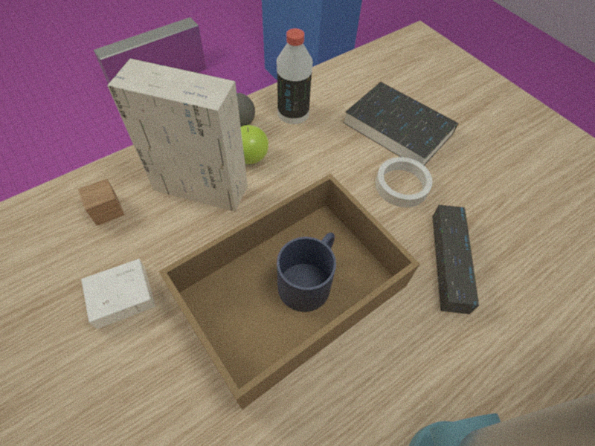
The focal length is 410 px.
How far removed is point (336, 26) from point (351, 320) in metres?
1.61

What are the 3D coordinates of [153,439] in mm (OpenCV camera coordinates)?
(-180, 270, 506)

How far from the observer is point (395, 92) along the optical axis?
832mm

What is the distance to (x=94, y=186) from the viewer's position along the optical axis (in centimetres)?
65.9

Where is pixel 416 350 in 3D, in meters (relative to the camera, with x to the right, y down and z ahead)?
(0.168, 0.181, 0.576)

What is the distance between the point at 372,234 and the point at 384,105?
322 mm

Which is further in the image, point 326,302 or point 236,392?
point 326,302

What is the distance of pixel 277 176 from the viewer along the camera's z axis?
74.1 centimetres

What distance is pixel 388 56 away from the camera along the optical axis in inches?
37.28

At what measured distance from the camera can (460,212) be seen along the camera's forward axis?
66.4 centimetres

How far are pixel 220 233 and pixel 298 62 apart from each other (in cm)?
32.7

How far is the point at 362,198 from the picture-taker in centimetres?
72.0

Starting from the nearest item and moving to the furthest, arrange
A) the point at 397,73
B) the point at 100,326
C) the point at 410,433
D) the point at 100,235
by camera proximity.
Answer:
the point at 410,433 < the point at 100,326 < the point at 100,235 < the point at 397,73

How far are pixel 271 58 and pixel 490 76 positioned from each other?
1.56 m

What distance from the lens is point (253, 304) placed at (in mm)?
603

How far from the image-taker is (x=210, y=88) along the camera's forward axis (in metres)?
0.53

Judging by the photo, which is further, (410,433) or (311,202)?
(311,202)

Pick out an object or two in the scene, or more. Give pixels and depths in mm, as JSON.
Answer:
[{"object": "box", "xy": [117, 293], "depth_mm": 578}, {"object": "bottle", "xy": [294, 79], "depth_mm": 726}, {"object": "block", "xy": [101, 202], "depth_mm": 642}, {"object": "mug", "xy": [306, 272], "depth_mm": 630}]
